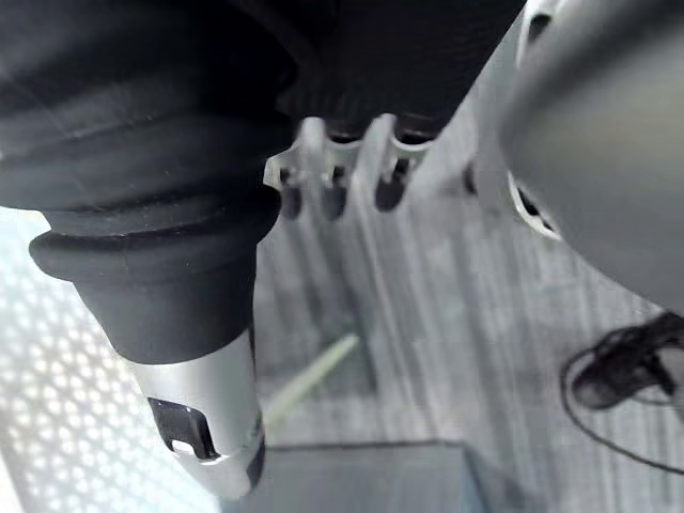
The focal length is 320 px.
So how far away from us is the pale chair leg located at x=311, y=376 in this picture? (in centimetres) 49.5 cm
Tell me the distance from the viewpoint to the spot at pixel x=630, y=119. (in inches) 3.9 in
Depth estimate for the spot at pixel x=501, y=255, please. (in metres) 0.547 m
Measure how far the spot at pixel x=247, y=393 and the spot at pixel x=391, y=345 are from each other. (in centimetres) 60.3 cm
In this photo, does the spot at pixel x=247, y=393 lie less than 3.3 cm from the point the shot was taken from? no
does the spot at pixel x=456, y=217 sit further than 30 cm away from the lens yes
